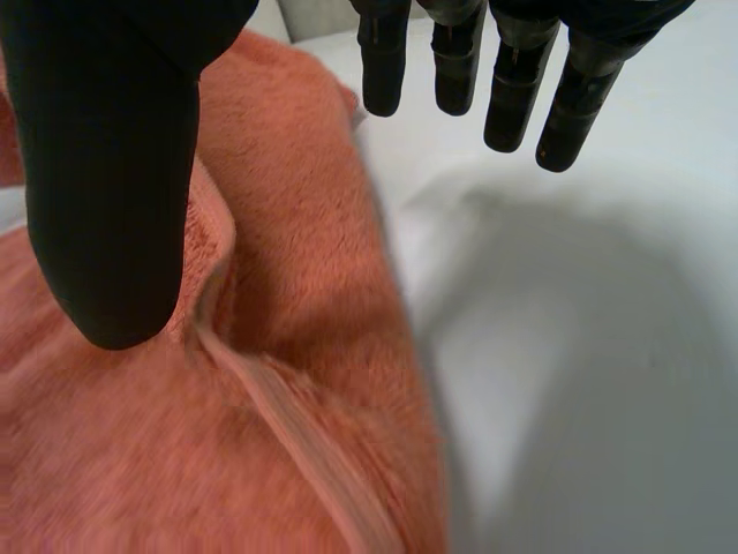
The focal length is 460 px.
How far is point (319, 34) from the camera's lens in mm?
865

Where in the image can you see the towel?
[290,382]
